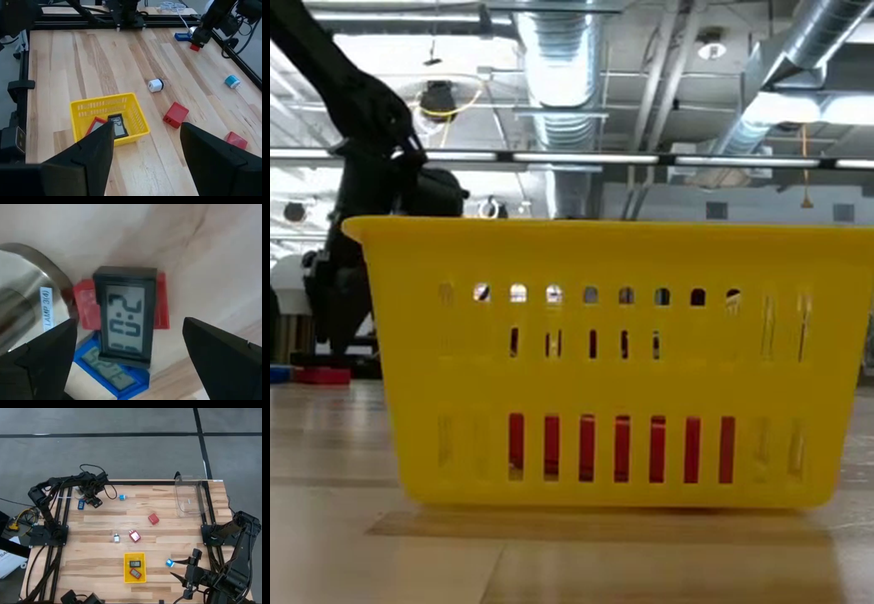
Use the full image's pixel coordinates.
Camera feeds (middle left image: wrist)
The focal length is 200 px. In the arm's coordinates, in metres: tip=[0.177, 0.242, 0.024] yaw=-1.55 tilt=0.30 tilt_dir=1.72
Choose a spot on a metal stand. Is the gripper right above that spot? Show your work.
Metal stand: pixel (4, 311)
Spot straight below the gripper: (135, 320)
Error right in the image ≈ -0.087 m
Error up in the image ≈ -0.002 m
Image right, in the arm's axes = (cos(yaw), sin(yaw)) = (cos(-1.55), sin(-1.55)) = (0.021, -1.000)
Image up, in the arm's axes = (-sin(yaw), cos(yaw)) = (1.000, 0.021)
Move = error right × image right + error up × image up = -0.087 × (0.021, -1.000) + (-0.002) × (1.000, 0.021) = (-0.004, 0.087) m
Goal = tip + move = (0.177, 0.242) + (-0.004, 0.087) = (0.173, 0.329) m
Distance to move = √((-0.004)² + 0.087²) = 0.087 m
Lined up (within 0.02 m)? 0.087 ≥ 0.02, so no
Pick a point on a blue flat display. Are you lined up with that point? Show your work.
Blue flat display: pixel (112, 372)
Spot straight below the gripper: (135, 320)
Error right in the image ≈ -0.021 m
Error up in the image ≈ -0.066 m
Image right, in the arm's axes = (cos(yaw), sin(yaw)) = (cos(-1.55), sin(-1.55)) = (0.021, -1.000)
Image up, in the arm's axes = (-sin(yaw), cos(yaw)) = (1.000, 0.021)
Move = error right × image right + error up × image up = -0.021 × (0.021, -1.000) + (-0.066) × (1.000, 0.021) = (-0.066, 0.020) m
Goal = tip + move = (0.177, 0.242) + (-0.066, 0.020) = (0.111, 0.262) m
Distance to move = √((-0.066)² + 0.020²) = 0.069 m
Lined up (within 0.02 m)? 0.069 ≥ 0.02, so no
